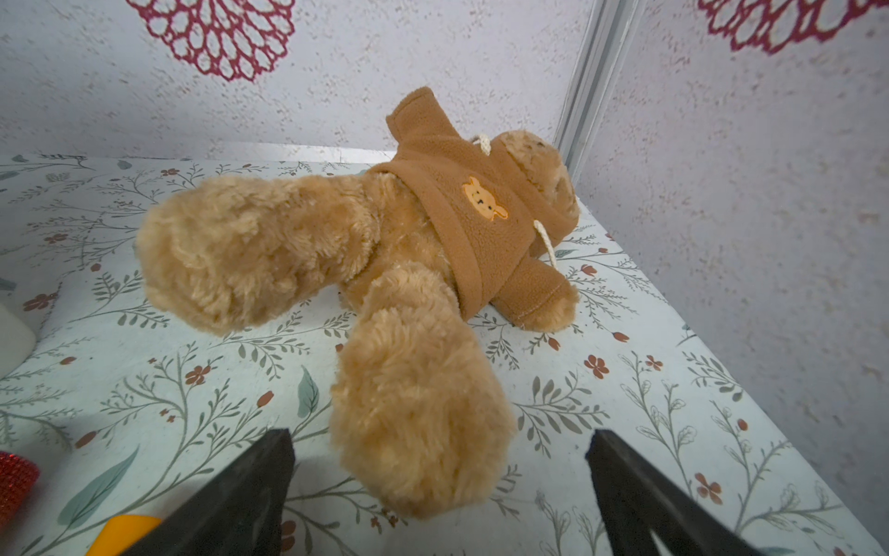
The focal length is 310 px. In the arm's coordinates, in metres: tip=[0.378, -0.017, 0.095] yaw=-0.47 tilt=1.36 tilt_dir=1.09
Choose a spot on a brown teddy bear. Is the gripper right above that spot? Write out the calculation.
Brown teddy bear: pixel (418, 232)
Spot straight below the gripper: (442, 449)
Error right in the picture ≈ -0.015 m
Error up in the picture ≈ 0.122 m
Picture right, in the arm's axes = (cos(yaw), sin(yaw)) = (cos(-0.47), sin(-0.47)) = (0.892, -0.453)
Picture up, in the arm's axes = (-sin(yaw), cos(yaw)) = (0.453, 0.892)
Move = error right * picture right + error up * picture up = -0.015 * (0.892, -0.453) + 0.122 * (0.453, 0.892) = (0.042, 0.116) m
Goal = tip + move = (0.378, -0.017) + (0.042, 0.116) = (0.420, 0.099) m
Distance to move = sqrt(0.042^2 + 0.116^2) = 0.123 m
Lined up (within 0.02 m)? 0.123 >= 0.02, so no
